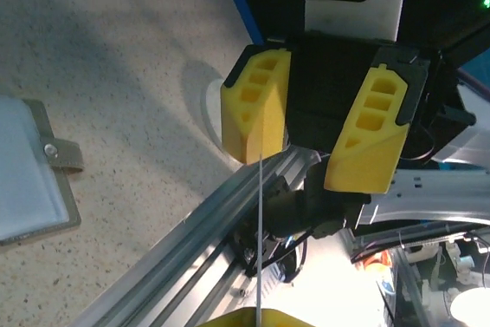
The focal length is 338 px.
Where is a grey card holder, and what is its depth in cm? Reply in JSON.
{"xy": [12, 183], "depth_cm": 23.0}
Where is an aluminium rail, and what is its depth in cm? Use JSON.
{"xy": [149, 283], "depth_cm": 31.7}
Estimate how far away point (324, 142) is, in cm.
21.2
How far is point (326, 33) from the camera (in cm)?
18.9
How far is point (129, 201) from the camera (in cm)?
31.7
